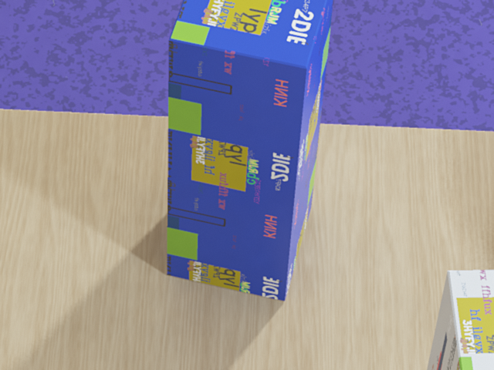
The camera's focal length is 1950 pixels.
Between the box seen at column 243, row 139 and the surface at column 332, row 28, the lens is nearest to the box seen at column 243, row 139.
Of the surface at column 179, row 82 and the surface at column 25, row 180, the camera is farther from the surface at column 25, row 180.
The range from the camera to the surface at column 187, row 145 is 100.2cm.
In this image, the depth of the surface at column 201, row 252 is roughly 107.4cm.
The surface at column 196, row 341 lies at roughly 107.4cm from the camera.
As the crow flies, the box seen at column 243, row 139 to the surface at column 332, row 28 is 120.6cm.
The surface at column 317, row 182 sits 114.4cm from the camera.
Straight-line distance, the surface at column 187, row 145 to the surface at column 179, row 82: 4.9cm.
